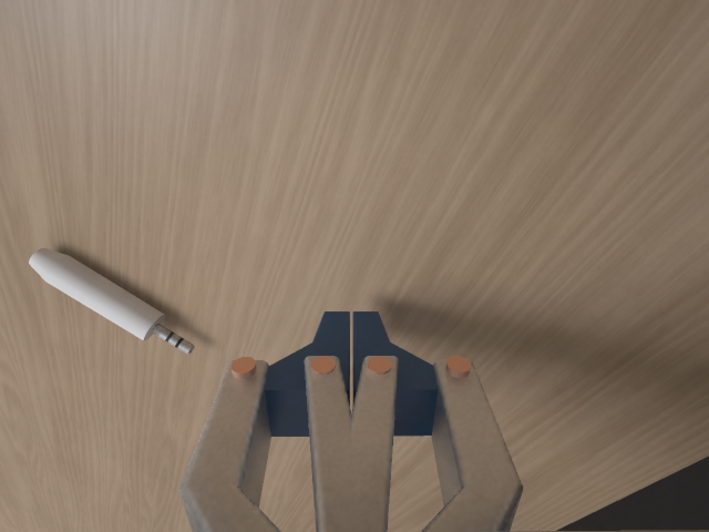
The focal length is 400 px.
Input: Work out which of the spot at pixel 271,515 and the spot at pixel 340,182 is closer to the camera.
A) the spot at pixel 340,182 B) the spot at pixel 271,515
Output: A
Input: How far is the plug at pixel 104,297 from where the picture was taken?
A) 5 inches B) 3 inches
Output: A
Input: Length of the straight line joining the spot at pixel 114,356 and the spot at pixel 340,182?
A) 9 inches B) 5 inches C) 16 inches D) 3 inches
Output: B
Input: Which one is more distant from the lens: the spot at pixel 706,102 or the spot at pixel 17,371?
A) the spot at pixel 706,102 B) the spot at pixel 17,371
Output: B
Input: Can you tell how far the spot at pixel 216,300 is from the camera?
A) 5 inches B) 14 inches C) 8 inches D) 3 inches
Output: A
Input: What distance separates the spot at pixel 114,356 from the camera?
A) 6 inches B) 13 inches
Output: A
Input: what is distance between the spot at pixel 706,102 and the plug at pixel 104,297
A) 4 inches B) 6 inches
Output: B
